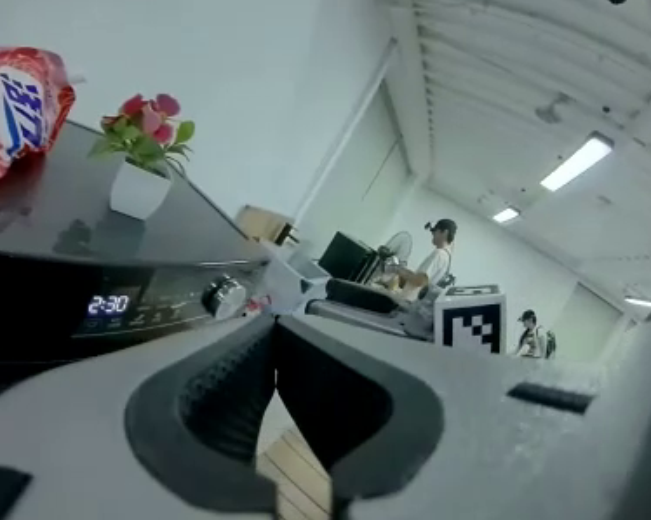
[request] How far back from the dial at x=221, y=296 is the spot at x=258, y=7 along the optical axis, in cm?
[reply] My estimate is 38.1 centimetres.
